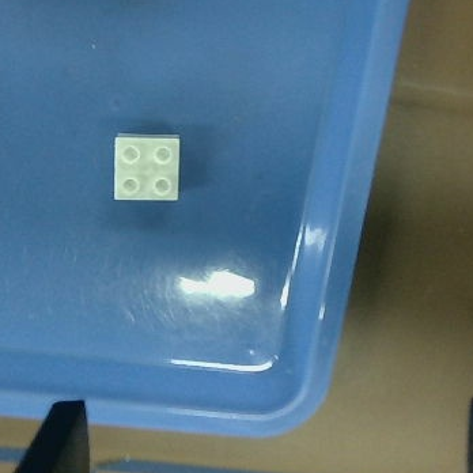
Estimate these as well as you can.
From the end effector fingertips to the block it is eighteen centimetres.
